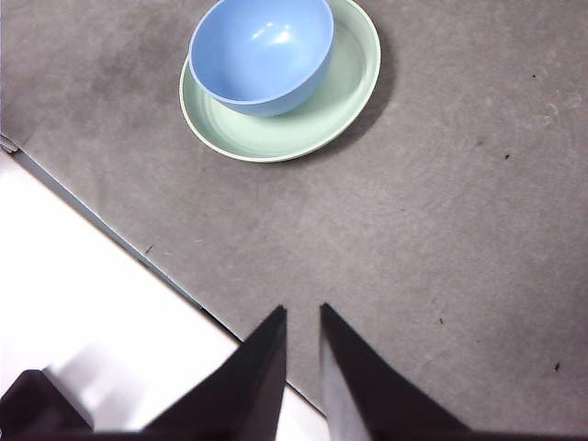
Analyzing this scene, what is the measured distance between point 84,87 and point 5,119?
4.13 inches

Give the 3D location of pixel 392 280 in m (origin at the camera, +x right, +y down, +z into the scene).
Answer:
(0.073, 0.049, 0.331)

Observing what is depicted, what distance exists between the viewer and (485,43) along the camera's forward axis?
382 millimetres

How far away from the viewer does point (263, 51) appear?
0.422 meters

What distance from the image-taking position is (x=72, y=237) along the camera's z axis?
41.1 centimetres

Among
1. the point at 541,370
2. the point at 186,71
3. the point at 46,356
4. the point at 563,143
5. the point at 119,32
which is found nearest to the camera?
the point at 541,370

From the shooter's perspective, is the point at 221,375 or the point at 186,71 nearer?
the point at 221,375

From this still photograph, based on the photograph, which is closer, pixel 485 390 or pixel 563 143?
pixel 485 390

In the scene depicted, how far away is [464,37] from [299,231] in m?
0.239

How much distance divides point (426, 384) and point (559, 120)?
240mm

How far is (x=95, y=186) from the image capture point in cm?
42.6

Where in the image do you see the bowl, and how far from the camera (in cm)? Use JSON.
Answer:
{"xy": [262, 50], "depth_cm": 42.2}

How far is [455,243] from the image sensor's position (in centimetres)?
33.0

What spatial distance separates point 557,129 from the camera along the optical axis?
1.125 feet

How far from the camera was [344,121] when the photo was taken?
37.5 cm

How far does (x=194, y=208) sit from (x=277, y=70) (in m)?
0.161

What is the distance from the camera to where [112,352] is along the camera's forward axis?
1.190 ft

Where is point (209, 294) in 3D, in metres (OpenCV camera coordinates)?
(-0.081, 0.066, 0.362)
